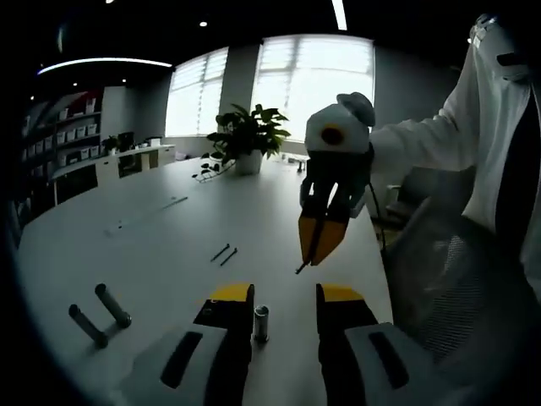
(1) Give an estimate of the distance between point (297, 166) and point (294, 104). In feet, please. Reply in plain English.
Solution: Roughly 5.1 feet.
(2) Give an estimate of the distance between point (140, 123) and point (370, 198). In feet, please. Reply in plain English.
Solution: Roughly 19.6 feet.
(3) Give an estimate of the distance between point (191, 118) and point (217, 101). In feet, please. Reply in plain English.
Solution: Roughly 2.5 feet.
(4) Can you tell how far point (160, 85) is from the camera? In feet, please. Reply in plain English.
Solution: Approximately 9.9 feet.
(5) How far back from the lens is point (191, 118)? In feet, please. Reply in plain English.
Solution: Close to 9.9 feet.
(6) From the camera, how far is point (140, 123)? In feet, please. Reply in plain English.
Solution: Looks like 11.8 feet.
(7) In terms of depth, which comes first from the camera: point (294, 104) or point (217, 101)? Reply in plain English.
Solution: That would be point (294, 104).
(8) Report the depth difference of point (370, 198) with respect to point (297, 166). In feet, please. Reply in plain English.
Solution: Estimated 3.3 feet.
